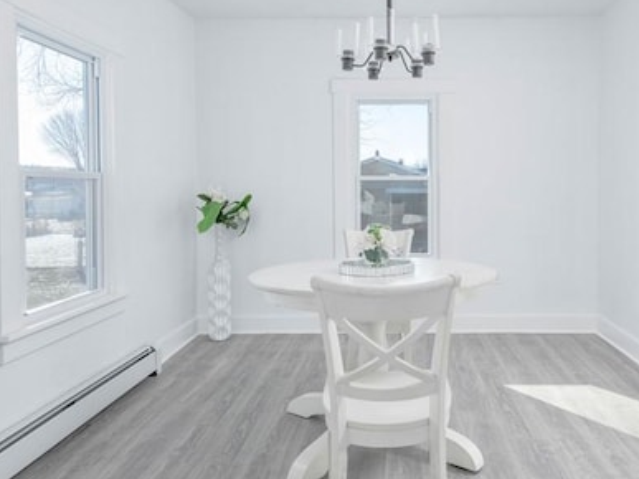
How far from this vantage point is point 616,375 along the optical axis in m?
3.24

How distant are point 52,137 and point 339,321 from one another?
200 centimetres

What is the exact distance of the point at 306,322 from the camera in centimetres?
461

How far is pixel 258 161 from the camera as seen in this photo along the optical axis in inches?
178

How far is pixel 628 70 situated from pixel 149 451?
151 inches

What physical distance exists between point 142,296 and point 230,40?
86.8 inches

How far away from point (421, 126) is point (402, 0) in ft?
3.48

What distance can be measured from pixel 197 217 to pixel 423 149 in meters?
1.99

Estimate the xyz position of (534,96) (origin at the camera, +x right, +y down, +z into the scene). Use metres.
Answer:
(1.80, -1.20, 4.14)

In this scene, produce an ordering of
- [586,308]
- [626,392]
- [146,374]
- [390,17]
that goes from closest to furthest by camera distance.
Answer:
[390,17], [626,392], [146,374], [586,308]

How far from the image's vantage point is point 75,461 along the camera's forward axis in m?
2.60

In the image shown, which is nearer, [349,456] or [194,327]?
[349,456]

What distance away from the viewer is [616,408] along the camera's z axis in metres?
2.77

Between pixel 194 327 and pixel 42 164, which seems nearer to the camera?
pixel 42 164

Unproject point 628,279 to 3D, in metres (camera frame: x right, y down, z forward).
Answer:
(2.27, 0.30, 3.64)

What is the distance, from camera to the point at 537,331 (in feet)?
14.1

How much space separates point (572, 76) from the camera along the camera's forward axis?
4077 mm

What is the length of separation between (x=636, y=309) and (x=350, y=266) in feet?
7.59

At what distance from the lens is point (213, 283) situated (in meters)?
4.42

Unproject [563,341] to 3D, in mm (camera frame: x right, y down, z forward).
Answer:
(1939, 804, 4024)

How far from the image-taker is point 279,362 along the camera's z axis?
3.83 metres

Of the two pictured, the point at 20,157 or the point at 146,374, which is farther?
the point at 146,374

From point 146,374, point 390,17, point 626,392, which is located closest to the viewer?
point 390,17
